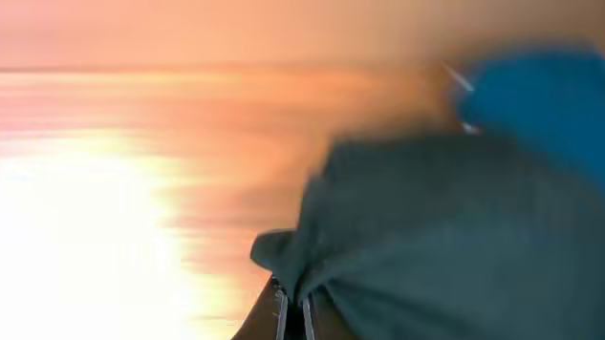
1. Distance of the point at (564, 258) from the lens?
34.1 centimeters.
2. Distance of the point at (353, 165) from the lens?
40.2 centimeters.
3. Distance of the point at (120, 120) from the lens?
41.0 centimeters.
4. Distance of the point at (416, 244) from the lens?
35.1 centimeters.
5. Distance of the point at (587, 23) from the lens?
40.3 centimeters.
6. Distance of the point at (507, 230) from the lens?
35.0 centimeters.
